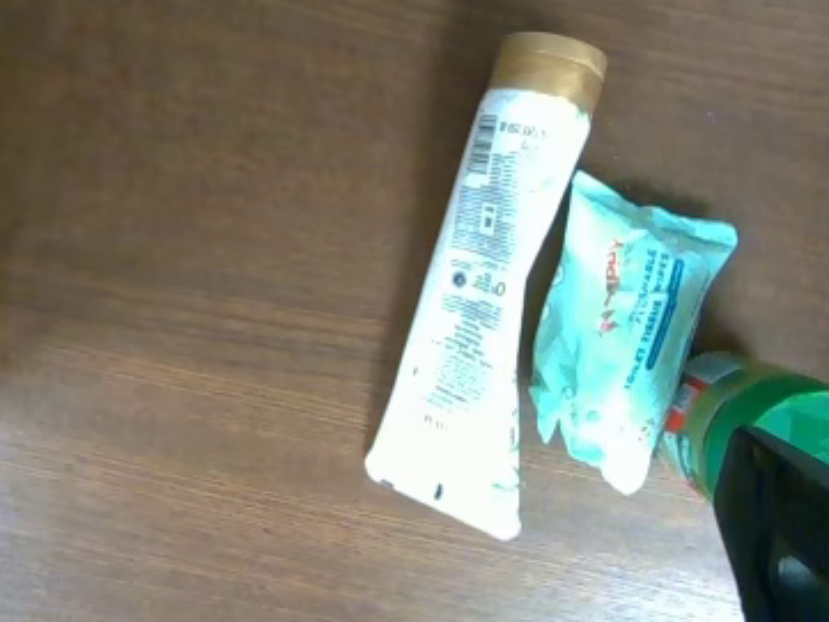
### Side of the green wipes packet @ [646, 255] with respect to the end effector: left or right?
right

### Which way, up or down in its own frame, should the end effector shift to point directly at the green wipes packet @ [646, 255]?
The gripper should go down.

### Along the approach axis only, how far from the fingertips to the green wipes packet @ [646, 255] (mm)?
About 209 millimetres along the axis.

